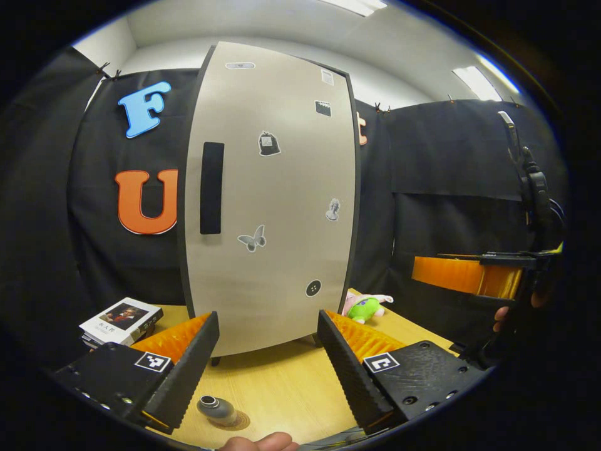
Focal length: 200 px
What is the direct line distance between the cabinet near (270, 200) and pixel (379, 357)?
10.7 in
Check whether pixel (379, 357) lies at a greater depth than pixel (288, 77). Reply YES or NO.
NO
How far is pixel (275, 179) from pixel (288, 77)?
9.2 in
I'd like the distance from the camera to the cabinet near (270, 200).
11.9 in
Report the depth value at pixel (156, 271).
24.6 in
For this image, determine the depth of pixel (292, 169).
12.4 in
Guess how far pixel (275, 179) is from the lens.
11.8 in
